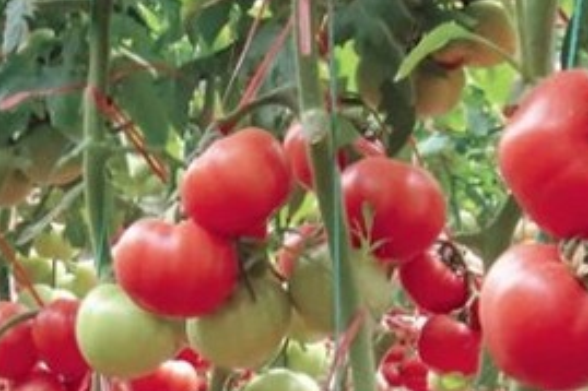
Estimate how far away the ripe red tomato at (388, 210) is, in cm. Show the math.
Opposite edges: (393, 157), (393, 264)
Physical span ≈ 7.0 cm
Apparent span = 264 - 157 = 107 px
Focal length ≈ 1520 px
Distance from the camera = focal length × physical span / apparent span = 1520 × 7.0 / 107 = 99.4 cm
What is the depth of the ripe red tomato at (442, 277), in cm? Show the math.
Opposite edges: (406, 294), (465, 257)
Physical span ≈ 5.3 cm
Apparent span = √((465 - 406)² + (294 - 257)²) = 70 px
Distance from the camera = focal length × physical span / apparent span = 1520 × 5.3 / 70 = 115.1 cm
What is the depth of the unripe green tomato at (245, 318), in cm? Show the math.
Opposite edges: (201, 357), (284, 289)
Physical span ≈ 7.4 cm
Apparent span = √((284 - 201)² + (357 - 289)²) = 107 px
Distance from the camera = focal length × physical span / apparent span = 1520 × 7.4 / 107 = 105.1 cm
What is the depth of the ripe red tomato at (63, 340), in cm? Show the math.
Opposite edges: (55, 299), (69, 383)
Physical span ≈ 8.2 cm
Apparent span = √((69 - 55)² + (383 - 299)²) = 85 px
Distance from the camera = focal length × physical span / apparent span = 1520 × 8.2 / 85 = 146.6 cm
